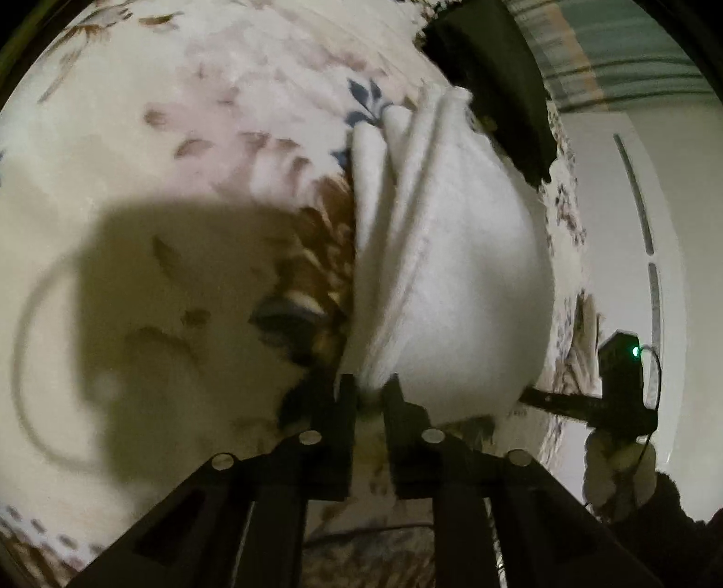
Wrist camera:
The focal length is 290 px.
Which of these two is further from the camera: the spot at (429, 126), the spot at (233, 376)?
the spot at (429, 126)
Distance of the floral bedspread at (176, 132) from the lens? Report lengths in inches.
around 3.8 in
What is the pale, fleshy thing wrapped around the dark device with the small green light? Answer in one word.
Hand
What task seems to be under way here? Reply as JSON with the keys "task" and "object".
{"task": "folding or handling cloth with two grippers", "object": "white cloth"}
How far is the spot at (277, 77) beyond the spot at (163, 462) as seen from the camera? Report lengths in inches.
around 1.8 in
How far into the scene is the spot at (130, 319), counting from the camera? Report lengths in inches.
around 3.4 in
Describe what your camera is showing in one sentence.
A black two-fingered gripper is at the edge of a folded white cloth lying on a cream floral fabric, while a person at the right holds another dark device against the cloth's other side.
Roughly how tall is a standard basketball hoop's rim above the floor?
About 3 metres (10 feet)
